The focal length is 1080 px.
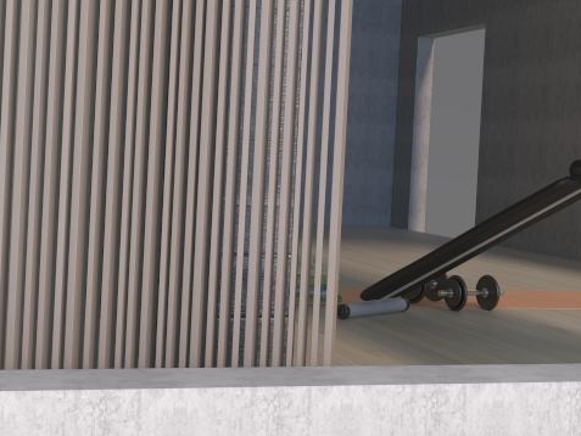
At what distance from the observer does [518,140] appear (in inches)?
375

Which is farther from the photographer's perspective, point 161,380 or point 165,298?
point 165,298

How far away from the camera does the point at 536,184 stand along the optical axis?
9.25 meters

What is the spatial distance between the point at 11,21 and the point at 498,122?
8.17 metres

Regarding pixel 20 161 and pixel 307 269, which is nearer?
pixel 20 161

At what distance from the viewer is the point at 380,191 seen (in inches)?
470

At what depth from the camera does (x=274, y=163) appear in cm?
226

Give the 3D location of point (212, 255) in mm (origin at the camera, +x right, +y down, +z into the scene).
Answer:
(-161, 76, 2231)

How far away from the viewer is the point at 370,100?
11.8 metres

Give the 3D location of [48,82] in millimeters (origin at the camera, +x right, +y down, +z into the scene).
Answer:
(-484, -271, 2132)

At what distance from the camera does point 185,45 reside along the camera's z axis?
2181 mm

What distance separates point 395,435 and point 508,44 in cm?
802

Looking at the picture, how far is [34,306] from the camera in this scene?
214 centimetres

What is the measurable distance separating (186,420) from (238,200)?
87 cm

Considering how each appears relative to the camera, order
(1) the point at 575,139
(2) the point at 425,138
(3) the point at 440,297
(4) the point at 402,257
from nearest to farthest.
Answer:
(3) the point at 440,297 < (4) the point at 402,257 < (1) the point at 575,139 < (2) the point at 425,138

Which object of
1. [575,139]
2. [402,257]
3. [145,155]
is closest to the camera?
[145,155]

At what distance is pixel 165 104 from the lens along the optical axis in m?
2.22

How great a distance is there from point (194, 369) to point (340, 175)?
51 centimetres

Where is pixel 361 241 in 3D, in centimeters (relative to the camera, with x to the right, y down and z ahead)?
(62, 21, 949)

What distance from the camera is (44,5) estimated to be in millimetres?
2083

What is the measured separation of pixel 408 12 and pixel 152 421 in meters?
10.2

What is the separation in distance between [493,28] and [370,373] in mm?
8176

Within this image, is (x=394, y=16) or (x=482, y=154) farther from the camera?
(x=394, y=16)
